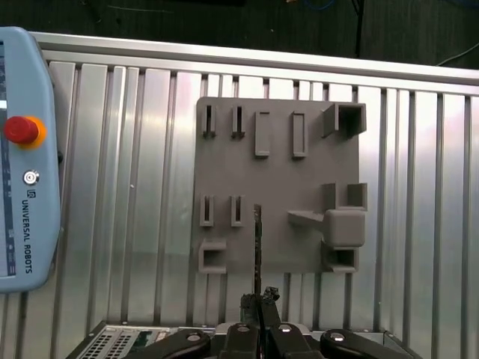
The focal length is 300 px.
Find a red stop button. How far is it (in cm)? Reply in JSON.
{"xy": [20, 130], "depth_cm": 30.2}
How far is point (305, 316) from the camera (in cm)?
37.2
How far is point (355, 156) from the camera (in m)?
0.377
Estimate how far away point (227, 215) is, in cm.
36.4
